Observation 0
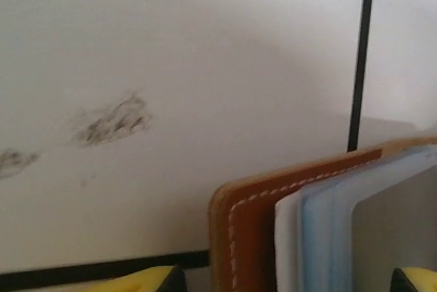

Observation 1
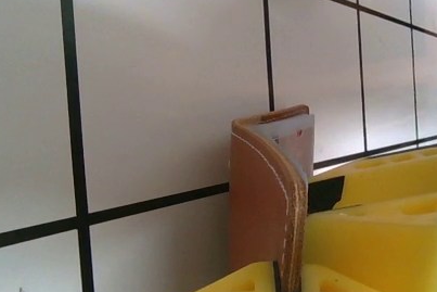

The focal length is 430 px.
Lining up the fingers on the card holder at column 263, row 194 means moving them 0.6 centimeters to the left and 0.5 centimeters up.
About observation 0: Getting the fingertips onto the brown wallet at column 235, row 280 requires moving 0.9 centimeters to the left, 1.5 centimeters up and 1.3 centimeters back.
